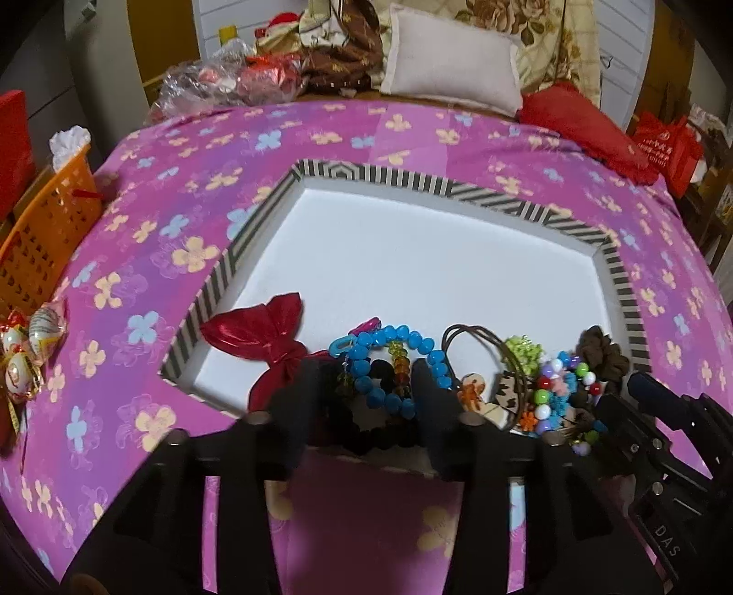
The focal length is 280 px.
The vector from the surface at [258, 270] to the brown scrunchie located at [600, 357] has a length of 26.9 cm.
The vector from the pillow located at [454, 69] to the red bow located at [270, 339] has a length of 79.1 cm.
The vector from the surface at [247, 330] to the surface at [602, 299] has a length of 30.4 cm.
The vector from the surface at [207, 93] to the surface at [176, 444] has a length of 83.4 cm.
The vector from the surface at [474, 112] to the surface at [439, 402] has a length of 74.3 cm.
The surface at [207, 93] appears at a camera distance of 51.9 cm.
